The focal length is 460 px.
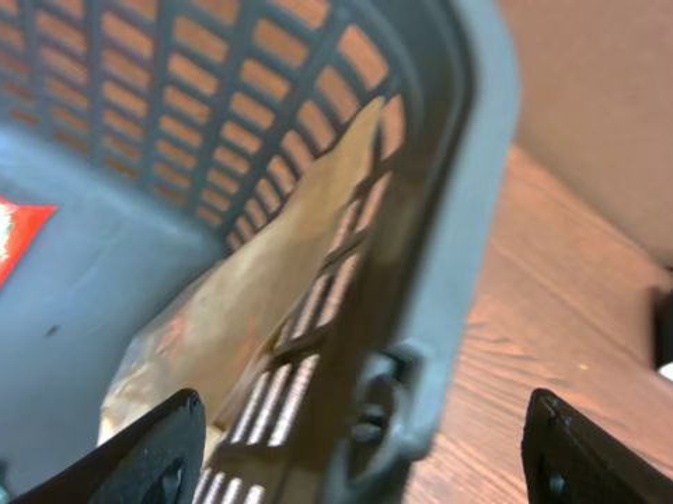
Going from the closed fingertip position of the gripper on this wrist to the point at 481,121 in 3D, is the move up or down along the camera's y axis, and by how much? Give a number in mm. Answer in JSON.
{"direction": "up", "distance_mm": 71}

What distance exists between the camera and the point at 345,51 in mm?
191

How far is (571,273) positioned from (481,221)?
1.585ft

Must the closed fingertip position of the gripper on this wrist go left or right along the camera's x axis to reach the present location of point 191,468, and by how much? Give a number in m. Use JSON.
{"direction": "left", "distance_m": 0.031}

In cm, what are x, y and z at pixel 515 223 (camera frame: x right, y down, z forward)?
(21.0, -3.4, 52.5)

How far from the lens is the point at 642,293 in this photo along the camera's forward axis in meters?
0.566

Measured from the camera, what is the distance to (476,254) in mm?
109

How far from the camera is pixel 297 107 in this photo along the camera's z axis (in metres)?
0.227

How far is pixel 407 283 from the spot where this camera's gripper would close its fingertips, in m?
0.031

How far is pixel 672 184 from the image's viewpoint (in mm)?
525

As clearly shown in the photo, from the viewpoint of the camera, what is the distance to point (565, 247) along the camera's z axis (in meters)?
0.542

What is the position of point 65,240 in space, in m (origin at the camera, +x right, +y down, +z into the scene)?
(-0.185, -0.008, 0.318)

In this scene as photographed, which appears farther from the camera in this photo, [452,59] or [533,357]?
[533,357]

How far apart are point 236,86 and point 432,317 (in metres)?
0.182

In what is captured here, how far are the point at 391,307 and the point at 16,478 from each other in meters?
0.274

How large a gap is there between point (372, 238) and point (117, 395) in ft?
0.569

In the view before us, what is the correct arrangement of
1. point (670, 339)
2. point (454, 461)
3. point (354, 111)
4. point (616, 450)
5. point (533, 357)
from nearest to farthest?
1. point (616, 450)
2. point (354, 111)
3. point (454, 461)
4. point (533, 357)
5. point (670, 339)

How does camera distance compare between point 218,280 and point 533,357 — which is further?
point 533,357

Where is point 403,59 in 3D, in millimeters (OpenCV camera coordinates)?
(26, -74, 173)

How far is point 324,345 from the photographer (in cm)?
12.6

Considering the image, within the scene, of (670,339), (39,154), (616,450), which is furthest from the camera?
(670,339)

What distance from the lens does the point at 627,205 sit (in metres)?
0.575

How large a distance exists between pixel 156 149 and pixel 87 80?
0.172 feet

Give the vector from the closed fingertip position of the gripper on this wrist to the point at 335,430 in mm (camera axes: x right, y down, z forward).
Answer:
(-4, 5, 3)

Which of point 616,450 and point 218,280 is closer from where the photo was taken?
point 616,450

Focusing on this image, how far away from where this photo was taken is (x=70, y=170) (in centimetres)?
33.6

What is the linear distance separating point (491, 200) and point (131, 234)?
28.9 cm
